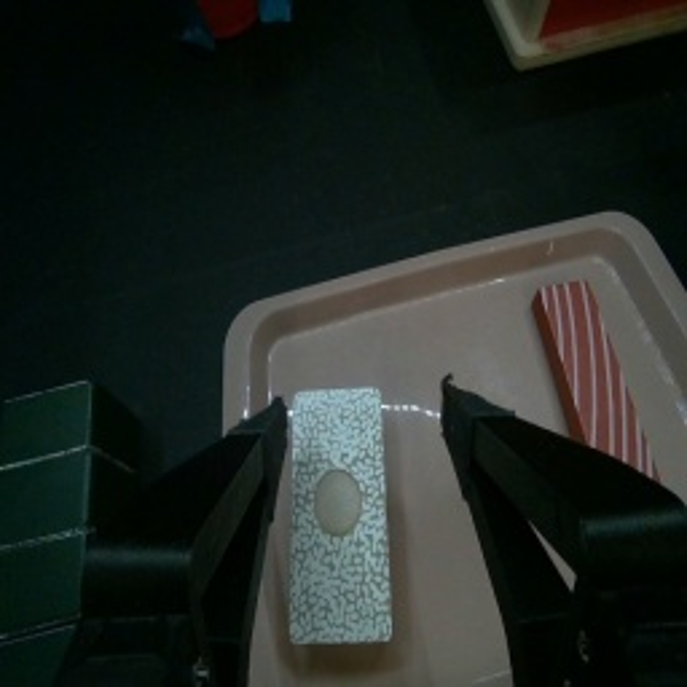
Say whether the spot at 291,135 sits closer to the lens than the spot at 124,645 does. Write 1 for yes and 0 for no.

0

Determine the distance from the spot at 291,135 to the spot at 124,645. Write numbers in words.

twenty-two centimetres

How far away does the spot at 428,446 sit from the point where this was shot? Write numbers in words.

eighteen centimetres

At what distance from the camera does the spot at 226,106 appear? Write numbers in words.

twenty-six centimetres

